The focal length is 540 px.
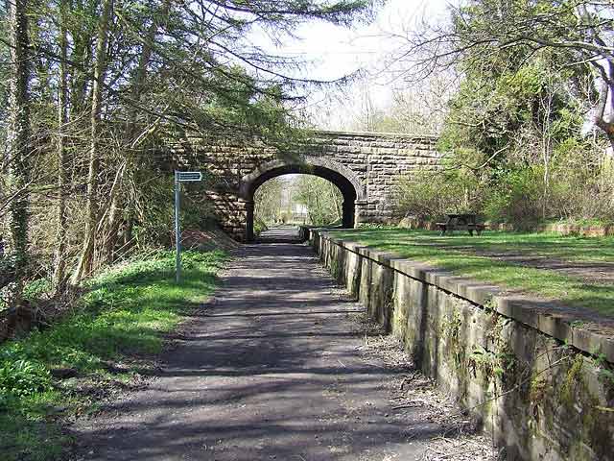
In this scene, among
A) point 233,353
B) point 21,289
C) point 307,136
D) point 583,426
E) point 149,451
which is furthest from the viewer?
point 307,136

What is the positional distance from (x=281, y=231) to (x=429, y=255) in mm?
38232

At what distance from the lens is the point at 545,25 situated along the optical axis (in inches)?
347

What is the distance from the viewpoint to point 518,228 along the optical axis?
1438cm

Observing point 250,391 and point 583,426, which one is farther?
point 250,391

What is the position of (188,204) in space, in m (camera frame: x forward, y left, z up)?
(17.78, 3.93, 0.87)

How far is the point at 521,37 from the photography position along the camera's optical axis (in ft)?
26.5

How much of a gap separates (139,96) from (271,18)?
9.81 ft

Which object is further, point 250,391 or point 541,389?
point 250,391

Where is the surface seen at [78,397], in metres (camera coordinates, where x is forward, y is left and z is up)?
(4.23, 1.81, -1.31)

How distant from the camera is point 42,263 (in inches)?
355

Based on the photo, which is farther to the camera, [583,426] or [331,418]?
[331,418]

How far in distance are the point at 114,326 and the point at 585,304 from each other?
5.15 m

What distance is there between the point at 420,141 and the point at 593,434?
2312cm

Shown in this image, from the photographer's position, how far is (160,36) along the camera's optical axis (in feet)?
29.0

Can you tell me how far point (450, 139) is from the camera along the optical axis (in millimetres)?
21906

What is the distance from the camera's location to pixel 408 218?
21.9m

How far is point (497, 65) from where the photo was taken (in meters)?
10.2

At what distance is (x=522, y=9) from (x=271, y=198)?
44876mm

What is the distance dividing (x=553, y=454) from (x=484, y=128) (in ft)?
63.0

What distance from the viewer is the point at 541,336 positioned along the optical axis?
2.76 metres

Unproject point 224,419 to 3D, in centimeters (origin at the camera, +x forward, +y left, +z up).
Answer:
(391, 60, -137)

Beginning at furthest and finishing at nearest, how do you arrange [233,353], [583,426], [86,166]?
[86,166]
[233,353]
[583,426]
